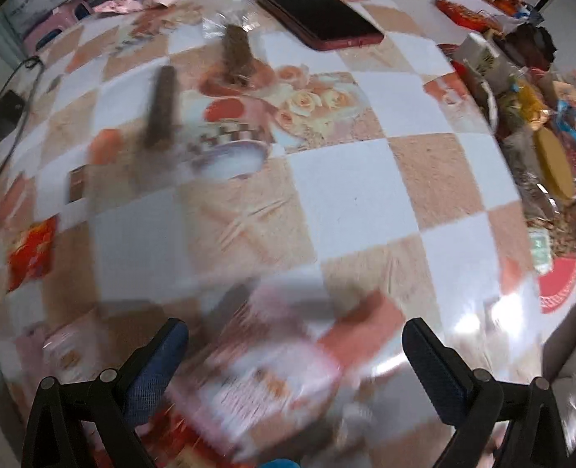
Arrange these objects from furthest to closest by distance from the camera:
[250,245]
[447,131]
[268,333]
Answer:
[447,131] > [250,245] > [268,333]

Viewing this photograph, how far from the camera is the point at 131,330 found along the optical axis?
4.68 inches

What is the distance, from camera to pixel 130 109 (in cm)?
14.4

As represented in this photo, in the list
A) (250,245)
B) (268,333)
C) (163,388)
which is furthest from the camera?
(250,245)

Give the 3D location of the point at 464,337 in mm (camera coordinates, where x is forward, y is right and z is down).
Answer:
(129, 117, 67)

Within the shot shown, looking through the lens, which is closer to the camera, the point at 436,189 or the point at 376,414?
the point at 376,414

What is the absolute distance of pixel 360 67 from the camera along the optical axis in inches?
6.37

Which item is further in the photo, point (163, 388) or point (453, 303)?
point (453, 303)

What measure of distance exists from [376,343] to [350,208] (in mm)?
77

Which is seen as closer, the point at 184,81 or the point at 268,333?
the point at 268,333

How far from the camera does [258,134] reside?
14.4 cm

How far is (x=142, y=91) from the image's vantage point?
0.484ft

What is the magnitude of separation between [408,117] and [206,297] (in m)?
0.177

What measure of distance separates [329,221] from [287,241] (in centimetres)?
2.6

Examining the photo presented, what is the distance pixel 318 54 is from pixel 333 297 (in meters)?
0.176

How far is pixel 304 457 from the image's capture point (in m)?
0.109

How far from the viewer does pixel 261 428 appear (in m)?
0.112

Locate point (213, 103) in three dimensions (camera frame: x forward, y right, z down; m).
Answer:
(0.147, -0.049, -0.086)

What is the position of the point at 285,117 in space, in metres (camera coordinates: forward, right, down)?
(0.148, -0.002, -0.073)

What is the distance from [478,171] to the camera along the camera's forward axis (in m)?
0.152

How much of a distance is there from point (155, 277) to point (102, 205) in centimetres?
6.3

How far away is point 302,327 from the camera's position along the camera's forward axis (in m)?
0.115
